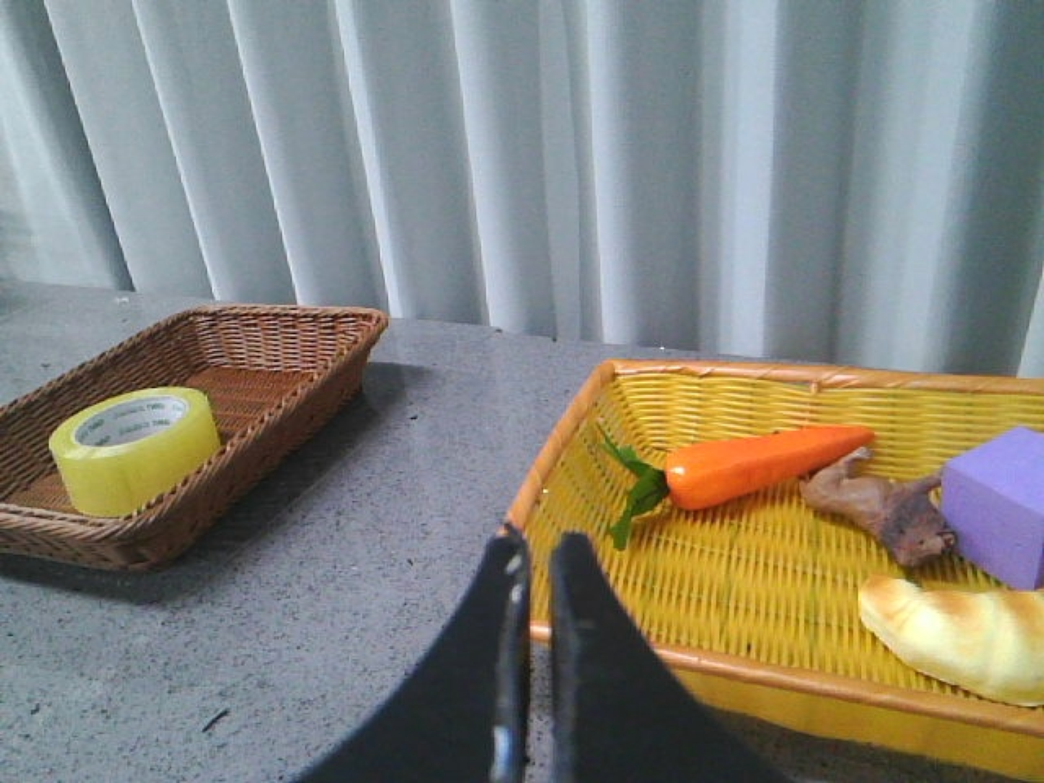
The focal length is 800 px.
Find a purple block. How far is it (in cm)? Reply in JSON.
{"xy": [997, 503], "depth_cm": 41.9}
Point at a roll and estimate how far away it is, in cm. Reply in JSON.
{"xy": [134, 449], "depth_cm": 55.5}
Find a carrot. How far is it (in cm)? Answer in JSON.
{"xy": [751, 464], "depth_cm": 50.5}
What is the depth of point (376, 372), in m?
0.779
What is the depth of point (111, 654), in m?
0.466
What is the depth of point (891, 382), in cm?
52.5
